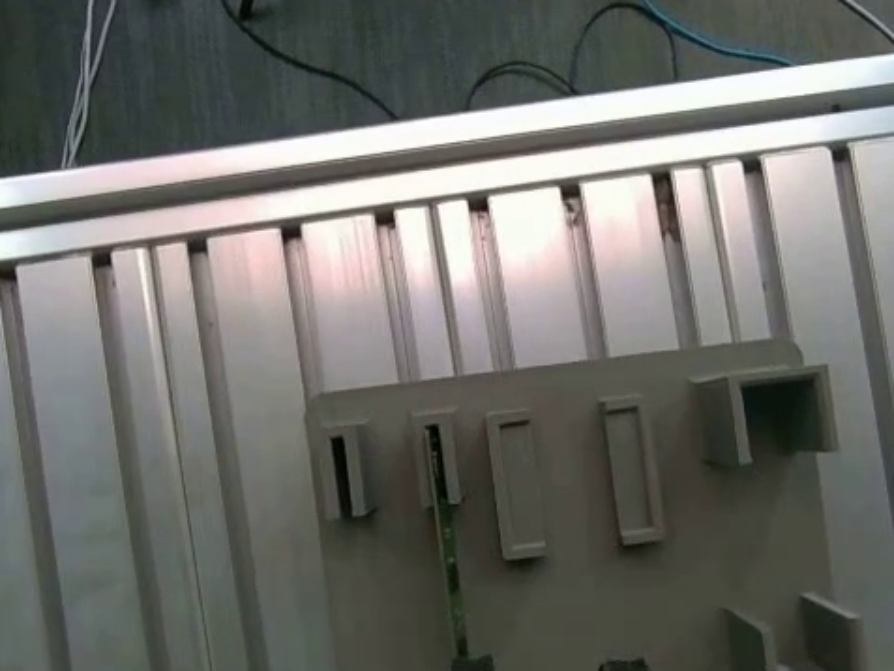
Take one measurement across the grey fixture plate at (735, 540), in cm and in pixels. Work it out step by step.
True span ≈ 20.5 cm
Edge pixels: (336, 636), (829, 567)
Span in pixels = √((829 − 336)² + (636 − 567)²) = 498 px
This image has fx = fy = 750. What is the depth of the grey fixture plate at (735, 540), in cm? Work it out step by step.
Depth = focal length × true span / span in pixels = 750 × 20.5 / 498 = 30.9 cm
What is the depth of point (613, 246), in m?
0.316
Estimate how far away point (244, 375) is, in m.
0.310
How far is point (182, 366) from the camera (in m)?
0.310
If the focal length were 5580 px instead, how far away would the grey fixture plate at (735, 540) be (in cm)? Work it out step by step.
Depth = focal length × true span / span in pixels = 5580 × 20.5 / 498 = 229.7 cm
